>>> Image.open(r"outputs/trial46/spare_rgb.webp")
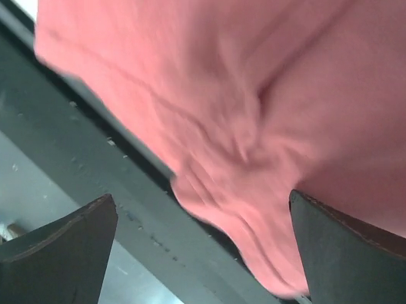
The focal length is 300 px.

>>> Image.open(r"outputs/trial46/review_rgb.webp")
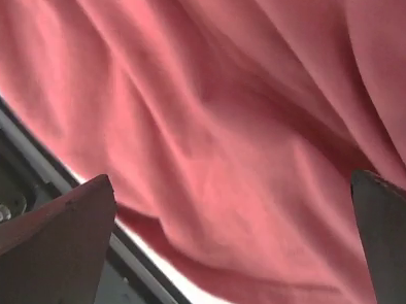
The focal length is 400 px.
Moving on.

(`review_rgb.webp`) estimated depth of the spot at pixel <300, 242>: 8.3 in
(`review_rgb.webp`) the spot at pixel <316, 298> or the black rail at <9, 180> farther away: the black rail at <9, 180>
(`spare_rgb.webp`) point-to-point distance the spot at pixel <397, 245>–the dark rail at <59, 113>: 9.2 in
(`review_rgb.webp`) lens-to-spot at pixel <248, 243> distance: 9.2 in
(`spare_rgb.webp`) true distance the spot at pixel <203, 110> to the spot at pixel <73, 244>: 3.5 in
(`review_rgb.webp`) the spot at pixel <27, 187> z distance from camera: 13.6 in
